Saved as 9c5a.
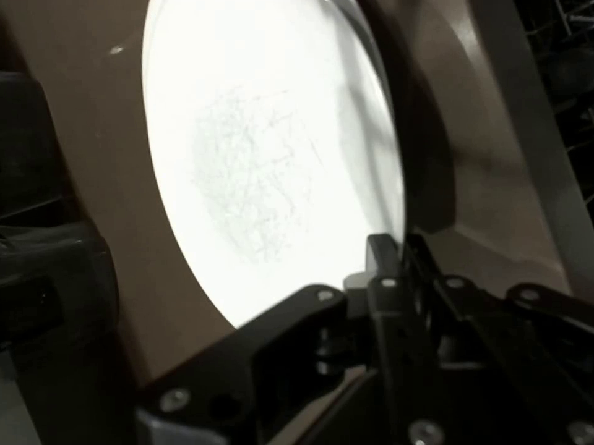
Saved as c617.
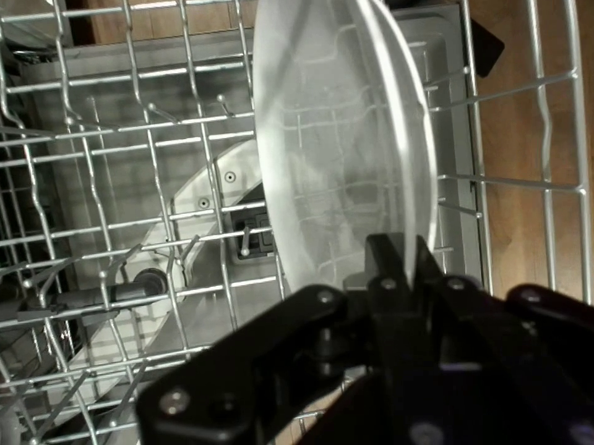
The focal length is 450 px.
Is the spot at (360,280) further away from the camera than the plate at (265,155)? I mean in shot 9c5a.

No

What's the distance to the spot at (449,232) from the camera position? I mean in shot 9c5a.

184mm

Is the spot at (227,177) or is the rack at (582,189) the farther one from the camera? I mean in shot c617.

The spot at (227,177)

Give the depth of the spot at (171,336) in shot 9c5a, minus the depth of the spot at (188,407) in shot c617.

364mm

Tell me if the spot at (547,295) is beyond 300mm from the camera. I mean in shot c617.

No

